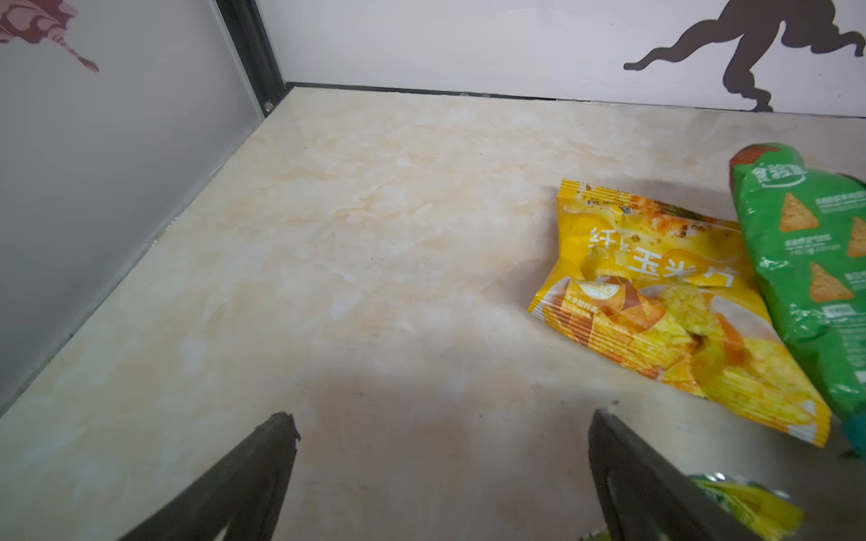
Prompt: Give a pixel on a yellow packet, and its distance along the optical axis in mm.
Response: (656, 300), 153 mm

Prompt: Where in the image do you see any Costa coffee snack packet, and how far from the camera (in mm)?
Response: This photo doesn't show any Costa coffee snack packet.

